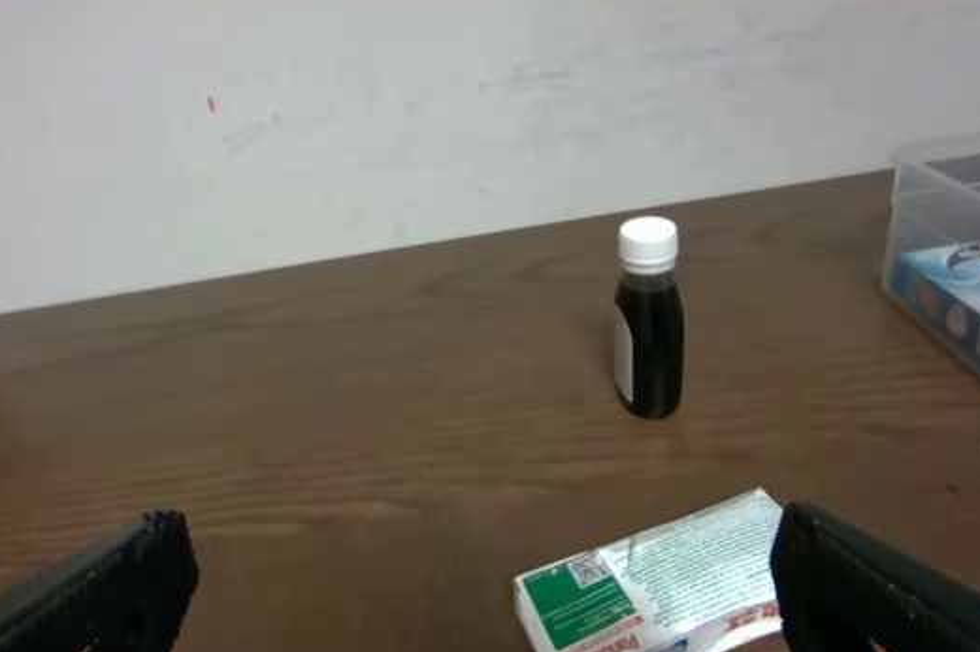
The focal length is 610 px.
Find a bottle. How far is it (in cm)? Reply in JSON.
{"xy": [649, 326], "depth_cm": 32.9}
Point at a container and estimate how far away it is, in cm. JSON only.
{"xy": [977, 244], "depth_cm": 32.9}
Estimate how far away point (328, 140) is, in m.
0.56
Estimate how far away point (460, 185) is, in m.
0.59
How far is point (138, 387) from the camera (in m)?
0.47
